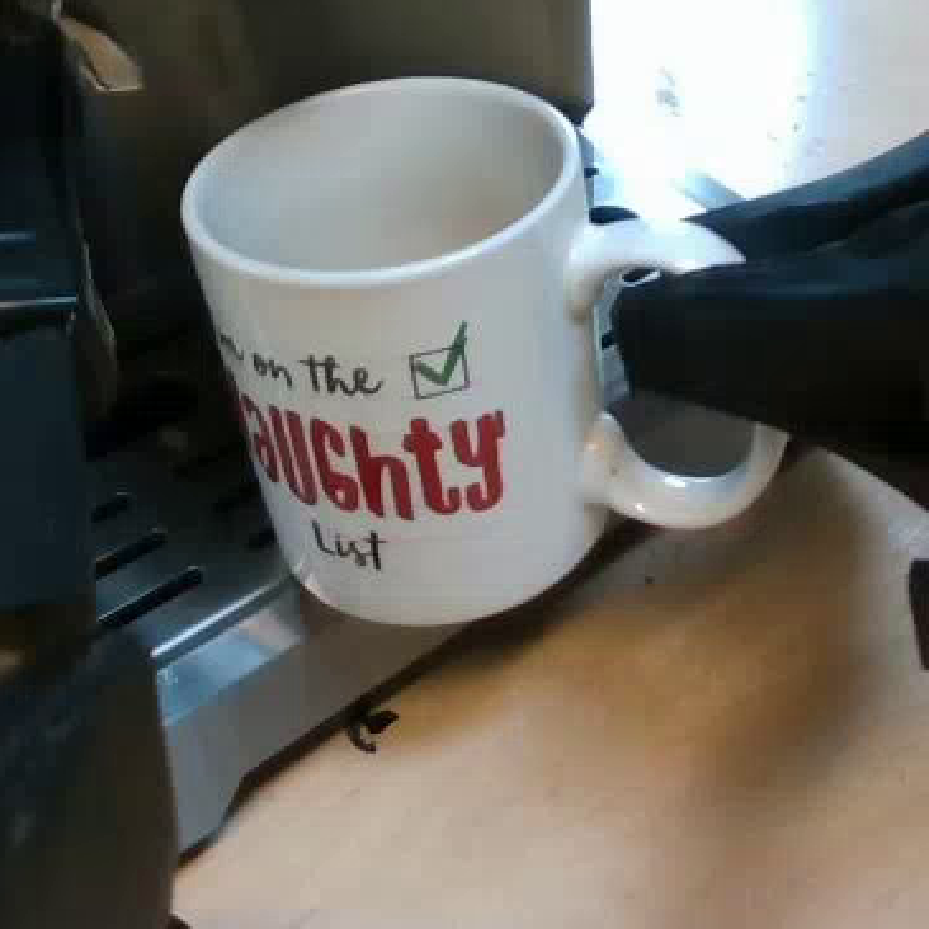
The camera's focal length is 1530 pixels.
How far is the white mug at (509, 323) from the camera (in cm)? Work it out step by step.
True size ≈ 10.2 cm
Opposite edges: (240, 403), (737, 256)
Size in the image = √((737 − 240)² + (403 − 256)²) = 518 px
Distance = focal length × true size ÷ size in the image = 1530 × 10.2 ÷ 518 = 30.1 cm
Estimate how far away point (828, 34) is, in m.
0.69
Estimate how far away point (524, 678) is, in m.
0.41
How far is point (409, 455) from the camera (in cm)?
30.0
